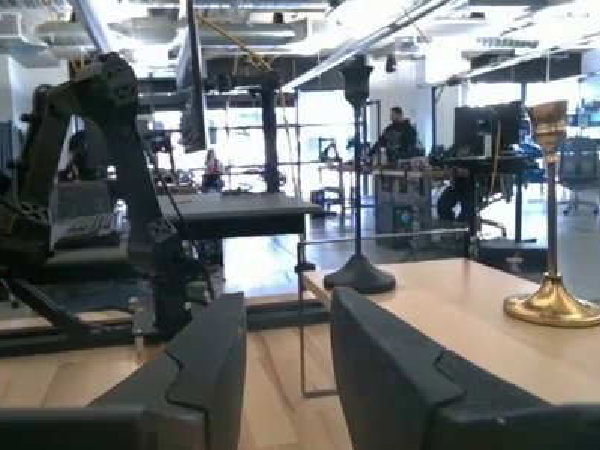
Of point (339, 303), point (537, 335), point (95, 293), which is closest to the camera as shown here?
point (339, 303)

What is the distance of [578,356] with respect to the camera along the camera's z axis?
333mm

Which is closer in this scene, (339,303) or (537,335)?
(339,303)

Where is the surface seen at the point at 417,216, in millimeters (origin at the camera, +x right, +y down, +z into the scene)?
(1144, -82, 4967)

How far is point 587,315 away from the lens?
1.266ft

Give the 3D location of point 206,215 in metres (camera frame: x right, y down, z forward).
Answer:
(-0.212, -0.022, 1.074)

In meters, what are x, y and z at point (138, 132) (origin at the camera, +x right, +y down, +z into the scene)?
(-0.221, -0.126, 0.643)

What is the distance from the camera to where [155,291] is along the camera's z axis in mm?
729

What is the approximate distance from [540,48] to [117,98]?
591.7cm

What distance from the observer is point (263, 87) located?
152.1 cm

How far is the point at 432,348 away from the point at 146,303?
0.78 metres

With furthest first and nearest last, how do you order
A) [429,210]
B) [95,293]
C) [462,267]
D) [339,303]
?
[429,210] → [95,293] → [462,267] → [339,303]

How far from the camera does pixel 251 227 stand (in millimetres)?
1124

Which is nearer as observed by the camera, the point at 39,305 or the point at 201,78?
the point at 39,305

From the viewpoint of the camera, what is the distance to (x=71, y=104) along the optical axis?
0.57 m

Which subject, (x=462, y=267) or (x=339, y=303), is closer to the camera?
(x=339, y=303)

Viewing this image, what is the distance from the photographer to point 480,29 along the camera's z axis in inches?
213.99

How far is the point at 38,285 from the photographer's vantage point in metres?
1.02

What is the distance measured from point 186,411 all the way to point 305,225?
1127 mm

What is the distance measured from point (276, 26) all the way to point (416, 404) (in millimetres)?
5783

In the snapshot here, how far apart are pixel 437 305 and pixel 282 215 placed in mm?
738

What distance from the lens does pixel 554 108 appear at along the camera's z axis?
0.38m

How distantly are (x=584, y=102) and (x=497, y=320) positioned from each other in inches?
244.82
